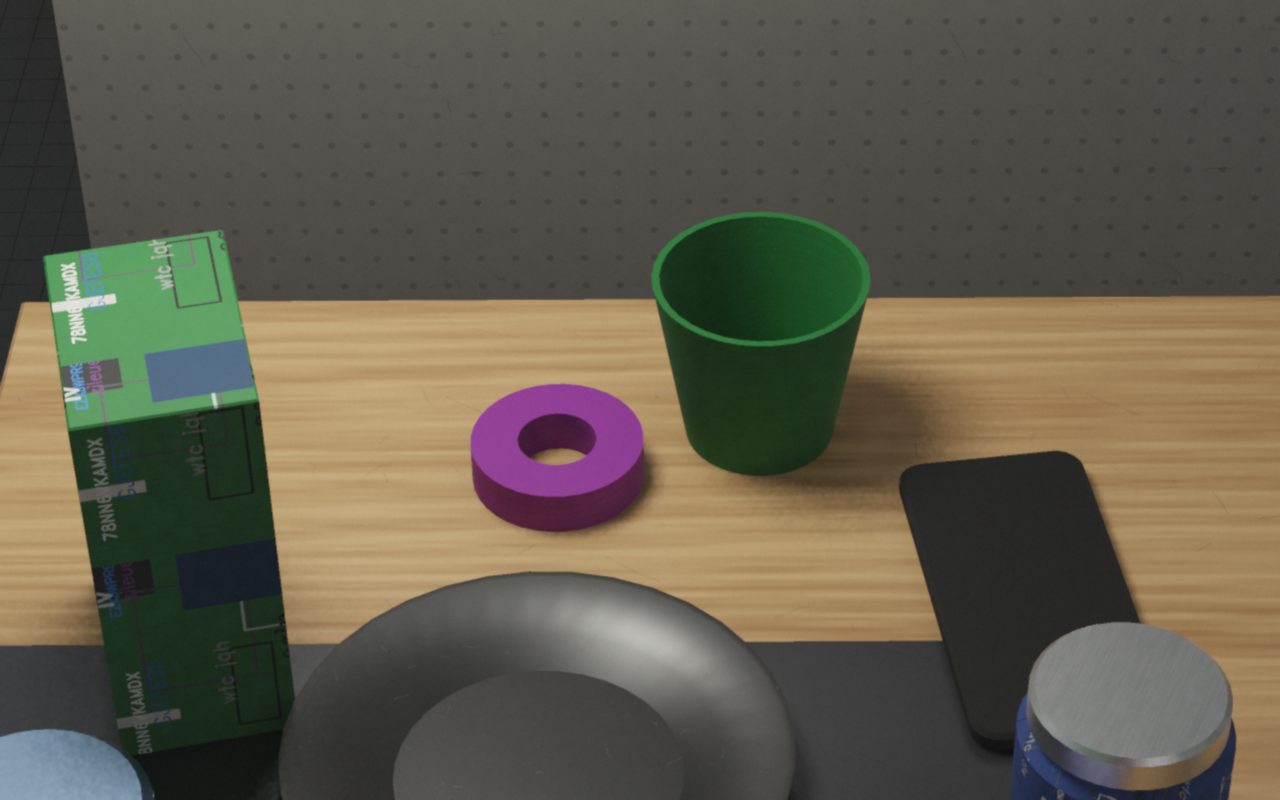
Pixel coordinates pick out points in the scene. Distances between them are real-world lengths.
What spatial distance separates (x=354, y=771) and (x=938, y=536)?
0.255 m

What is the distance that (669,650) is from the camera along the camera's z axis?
1.217 m

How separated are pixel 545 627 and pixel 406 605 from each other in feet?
0.177

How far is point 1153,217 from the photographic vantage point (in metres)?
1.606

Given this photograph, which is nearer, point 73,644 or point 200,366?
point 200,366

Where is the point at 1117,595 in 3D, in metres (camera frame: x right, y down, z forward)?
(0.185, 0.076, 1.242)

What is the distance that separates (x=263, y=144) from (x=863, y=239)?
303mm

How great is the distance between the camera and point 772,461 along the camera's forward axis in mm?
1306

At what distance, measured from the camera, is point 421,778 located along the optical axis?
1.179m

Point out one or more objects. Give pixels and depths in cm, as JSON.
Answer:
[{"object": "phone", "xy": [1010, 571], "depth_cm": 125.3}]

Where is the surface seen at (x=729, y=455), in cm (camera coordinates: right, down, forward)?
(3.6, 2.3, 130.6)

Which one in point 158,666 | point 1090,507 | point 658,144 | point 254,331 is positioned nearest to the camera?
point 158,666

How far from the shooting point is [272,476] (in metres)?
1.317

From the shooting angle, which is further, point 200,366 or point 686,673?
point 686,673

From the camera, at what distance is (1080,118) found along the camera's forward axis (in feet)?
5.143

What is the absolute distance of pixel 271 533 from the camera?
1141 millimetres

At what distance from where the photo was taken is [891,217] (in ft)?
5.274

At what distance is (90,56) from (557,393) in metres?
0.362
